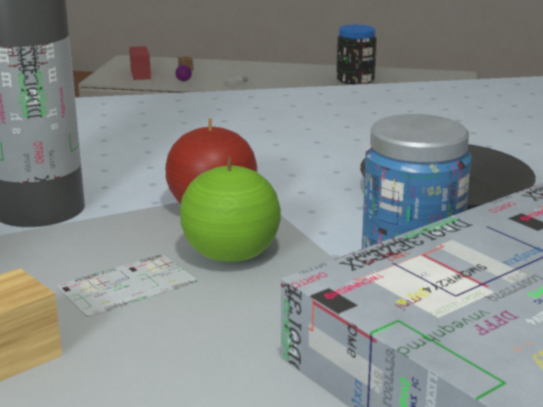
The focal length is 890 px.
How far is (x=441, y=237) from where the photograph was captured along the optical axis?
58.7 cm

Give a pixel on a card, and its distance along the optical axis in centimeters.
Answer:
(125, 285), 64.7 centimeters

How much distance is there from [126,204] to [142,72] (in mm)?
1152

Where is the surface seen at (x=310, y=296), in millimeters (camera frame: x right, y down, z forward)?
(23, 54, 517)

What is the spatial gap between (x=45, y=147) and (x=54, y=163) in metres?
0.017

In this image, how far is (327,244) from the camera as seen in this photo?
2.336 ft

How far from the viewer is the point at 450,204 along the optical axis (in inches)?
24.92

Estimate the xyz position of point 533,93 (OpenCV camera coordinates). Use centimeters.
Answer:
(32.7, -13.7, 110.1)

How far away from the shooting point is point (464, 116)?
1017 mm

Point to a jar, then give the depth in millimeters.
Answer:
(413, 175), 620 millimeters

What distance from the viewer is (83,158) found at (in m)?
0.892

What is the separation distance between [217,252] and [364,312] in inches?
7.13

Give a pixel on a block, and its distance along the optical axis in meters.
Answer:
[7,324], 0.532 meters

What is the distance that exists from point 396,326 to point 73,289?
0.260 m

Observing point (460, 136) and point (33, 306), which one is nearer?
point (33, 306)

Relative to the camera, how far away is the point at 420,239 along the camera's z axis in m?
0.585

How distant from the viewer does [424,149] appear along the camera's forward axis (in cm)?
61.4

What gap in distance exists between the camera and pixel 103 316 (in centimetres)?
60.8
